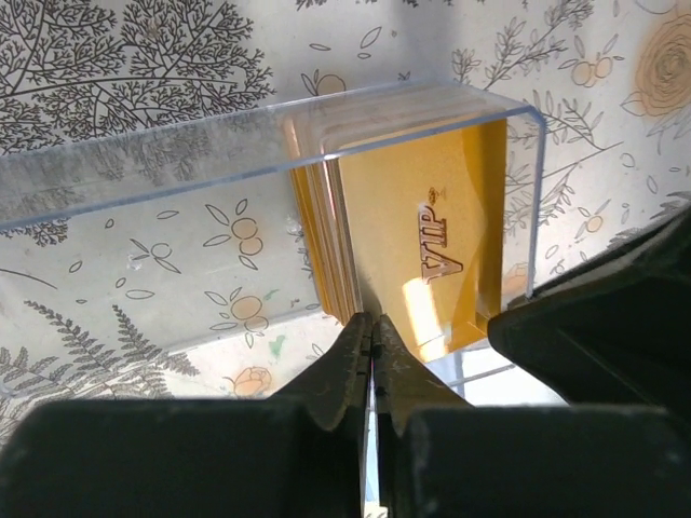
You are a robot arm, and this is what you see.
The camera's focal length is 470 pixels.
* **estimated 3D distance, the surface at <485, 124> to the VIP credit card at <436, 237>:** 1.4 inches
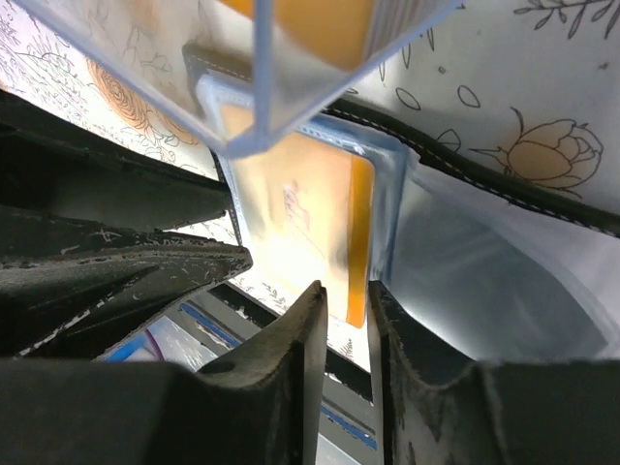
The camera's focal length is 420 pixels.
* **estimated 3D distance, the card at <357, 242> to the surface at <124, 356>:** 29.8 inches
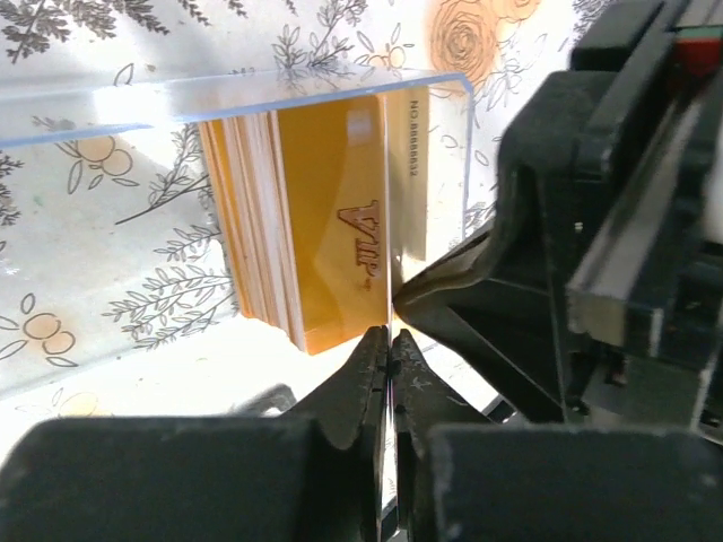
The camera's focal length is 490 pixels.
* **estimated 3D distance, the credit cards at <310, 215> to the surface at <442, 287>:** 1.8 inches
